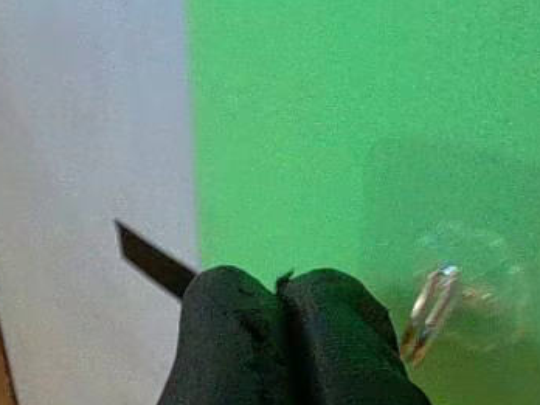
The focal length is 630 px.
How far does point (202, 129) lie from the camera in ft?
0.651

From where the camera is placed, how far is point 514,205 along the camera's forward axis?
11.5 cm

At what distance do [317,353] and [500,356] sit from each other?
0.211 feet

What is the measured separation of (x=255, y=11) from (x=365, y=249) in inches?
2.65

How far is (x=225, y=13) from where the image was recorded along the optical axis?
0.174m

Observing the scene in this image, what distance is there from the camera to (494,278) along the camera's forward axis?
12.1 cm

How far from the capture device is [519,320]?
11.9 centimetres

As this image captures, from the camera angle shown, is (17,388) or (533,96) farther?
(17,388)

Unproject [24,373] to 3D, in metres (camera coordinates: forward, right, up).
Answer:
(0.484, -0.200, -0.138)

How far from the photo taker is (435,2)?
0.391 feet

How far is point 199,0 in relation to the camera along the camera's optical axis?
18.3cm

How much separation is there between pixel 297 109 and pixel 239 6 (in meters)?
0.034

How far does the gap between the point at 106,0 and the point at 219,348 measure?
0.634 feet

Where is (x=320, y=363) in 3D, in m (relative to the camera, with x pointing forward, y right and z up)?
(0.071, 0.006, -0.019)

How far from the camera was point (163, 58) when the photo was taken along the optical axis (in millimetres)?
207

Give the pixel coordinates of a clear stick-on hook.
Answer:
(435, 309)

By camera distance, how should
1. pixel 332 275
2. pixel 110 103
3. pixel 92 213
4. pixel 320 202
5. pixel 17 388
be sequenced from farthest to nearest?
1. pixel 17 388
2. pixel 92 213
3. pixel 110 103
4. pixel 320 202
5. pixel 332 275

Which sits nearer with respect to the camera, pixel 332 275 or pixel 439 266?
pixel 332 275
